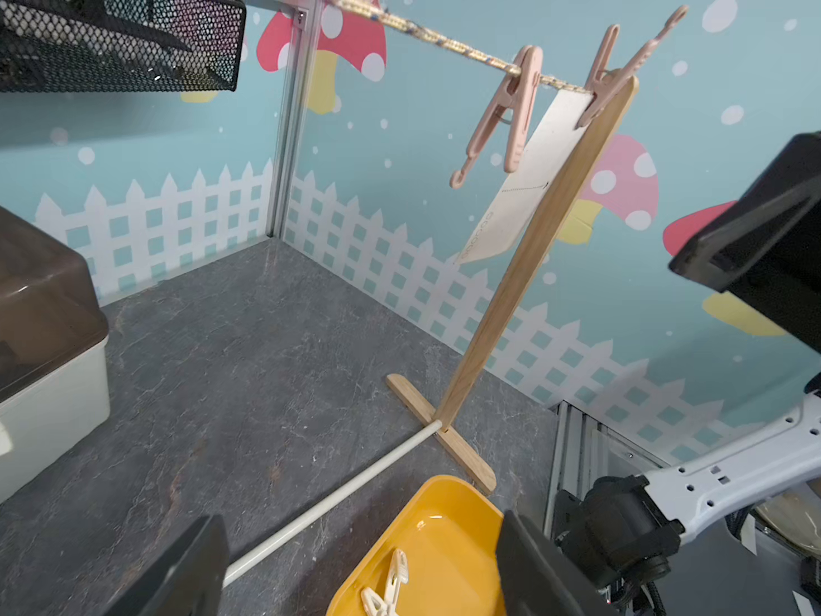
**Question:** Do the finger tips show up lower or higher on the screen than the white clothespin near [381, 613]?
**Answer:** Higher

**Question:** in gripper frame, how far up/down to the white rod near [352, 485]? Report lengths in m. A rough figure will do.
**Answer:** 0.28 metres down

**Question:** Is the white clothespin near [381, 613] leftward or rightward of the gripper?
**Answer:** Right

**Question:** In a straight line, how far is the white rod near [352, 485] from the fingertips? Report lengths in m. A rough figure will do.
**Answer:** 0.39 metres

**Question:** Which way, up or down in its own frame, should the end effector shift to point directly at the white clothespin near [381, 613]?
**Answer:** Down

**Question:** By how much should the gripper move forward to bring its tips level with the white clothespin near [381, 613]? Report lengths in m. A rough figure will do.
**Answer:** 0.15 metres

